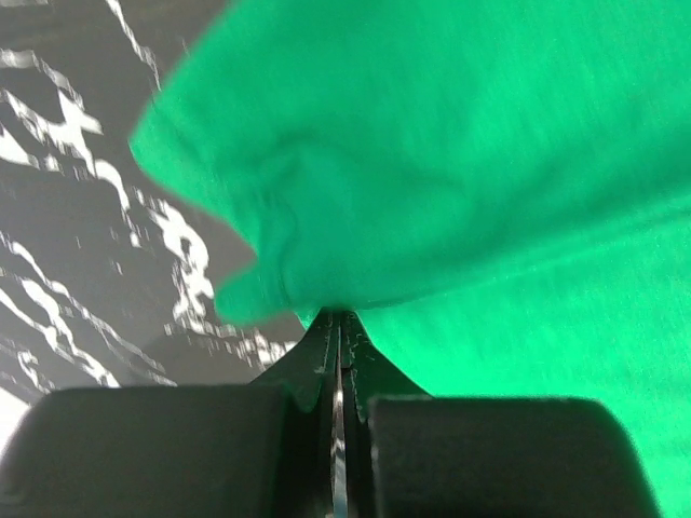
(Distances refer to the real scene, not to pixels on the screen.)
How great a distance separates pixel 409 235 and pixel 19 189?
0.154 metres

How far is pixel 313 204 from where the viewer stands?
0.128 metres

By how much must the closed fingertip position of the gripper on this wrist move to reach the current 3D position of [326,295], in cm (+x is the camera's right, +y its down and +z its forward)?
(-0.5, -0.8, 0.1)

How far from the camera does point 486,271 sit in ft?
0.434

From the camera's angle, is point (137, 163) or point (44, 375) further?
point (44, 375)

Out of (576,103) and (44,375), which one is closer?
(576,103)

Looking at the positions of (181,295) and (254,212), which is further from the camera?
(181,295)

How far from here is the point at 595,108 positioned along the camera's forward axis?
3.89 inches

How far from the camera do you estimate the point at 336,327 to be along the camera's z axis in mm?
136

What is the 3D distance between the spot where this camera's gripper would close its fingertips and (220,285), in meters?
0.054

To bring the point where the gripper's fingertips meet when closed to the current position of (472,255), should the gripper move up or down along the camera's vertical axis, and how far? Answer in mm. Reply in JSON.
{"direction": "up", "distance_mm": 22}

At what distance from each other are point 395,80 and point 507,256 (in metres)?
0.061

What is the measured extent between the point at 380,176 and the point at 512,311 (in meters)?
0.064

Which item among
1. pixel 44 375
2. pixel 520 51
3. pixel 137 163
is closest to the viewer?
pixel 520 51

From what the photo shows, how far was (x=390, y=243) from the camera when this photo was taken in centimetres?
13.1

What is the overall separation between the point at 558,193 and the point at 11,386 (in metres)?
0.355

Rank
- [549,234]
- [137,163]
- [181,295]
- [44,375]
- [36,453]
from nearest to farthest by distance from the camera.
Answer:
[36,453] → [549,234] → [137,163] → [181,295] → [44,375]

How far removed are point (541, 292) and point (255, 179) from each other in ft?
0.315

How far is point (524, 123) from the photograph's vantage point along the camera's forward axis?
0.340ft

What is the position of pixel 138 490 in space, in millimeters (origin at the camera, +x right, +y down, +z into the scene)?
(-15, 16, 29)

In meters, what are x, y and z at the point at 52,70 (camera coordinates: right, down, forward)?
(-0.090, -0.059, 0.127)

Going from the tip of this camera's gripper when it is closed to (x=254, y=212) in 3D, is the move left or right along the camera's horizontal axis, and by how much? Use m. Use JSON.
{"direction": "left", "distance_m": 0.028}

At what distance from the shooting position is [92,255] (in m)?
0.178

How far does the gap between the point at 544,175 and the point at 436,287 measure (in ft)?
0.161

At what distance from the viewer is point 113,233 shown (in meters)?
0.167

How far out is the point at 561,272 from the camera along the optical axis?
127mm

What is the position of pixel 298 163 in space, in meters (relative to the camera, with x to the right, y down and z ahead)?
(-0.014, -0.029, 0.121)
